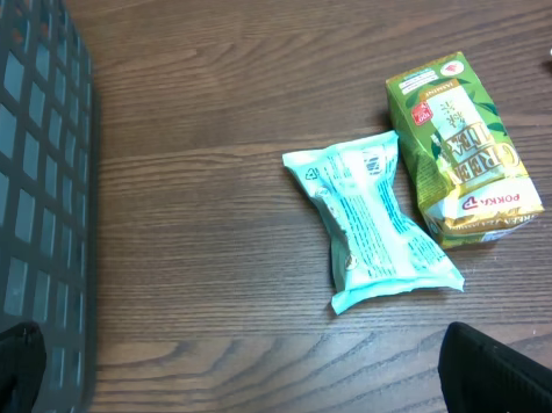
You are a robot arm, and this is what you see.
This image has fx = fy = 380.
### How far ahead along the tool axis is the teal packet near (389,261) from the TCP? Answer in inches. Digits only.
5.1

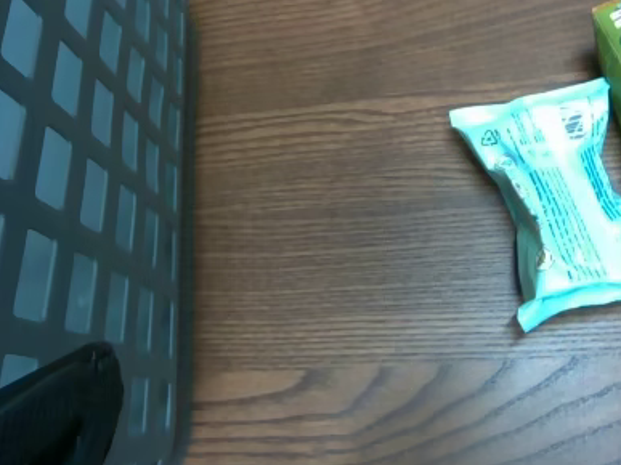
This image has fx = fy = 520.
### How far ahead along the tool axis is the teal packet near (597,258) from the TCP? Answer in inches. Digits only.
5.1

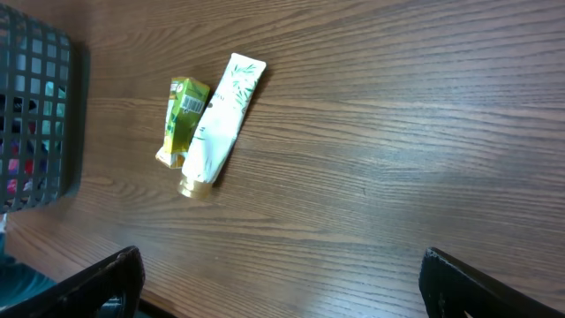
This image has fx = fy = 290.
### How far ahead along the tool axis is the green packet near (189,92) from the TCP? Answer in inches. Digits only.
13.4

